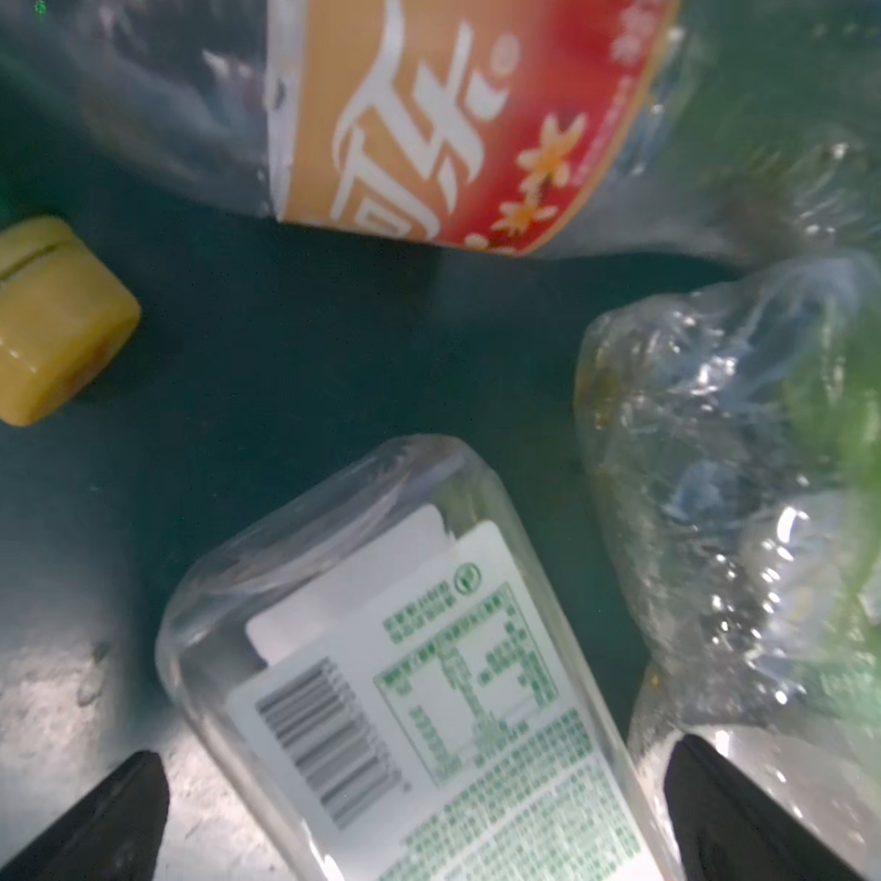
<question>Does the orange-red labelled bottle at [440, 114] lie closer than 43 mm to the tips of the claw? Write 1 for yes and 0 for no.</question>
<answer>0</answer>
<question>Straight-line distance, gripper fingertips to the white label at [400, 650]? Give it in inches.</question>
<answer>around 0.9 in</answer>
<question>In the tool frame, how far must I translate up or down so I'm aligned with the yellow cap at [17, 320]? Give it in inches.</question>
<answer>2.9 in up</answer>
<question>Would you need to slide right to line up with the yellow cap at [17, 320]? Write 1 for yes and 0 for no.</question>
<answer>0</answer>
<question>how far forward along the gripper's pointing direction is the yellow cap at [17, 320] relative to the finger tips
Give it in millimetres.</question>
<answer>around 13 mm</answer>
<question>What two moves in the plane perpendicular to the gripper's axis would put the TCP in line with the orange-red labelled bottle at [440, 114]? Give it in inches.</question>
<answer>0.2 in right and 3.8 in up</answer>
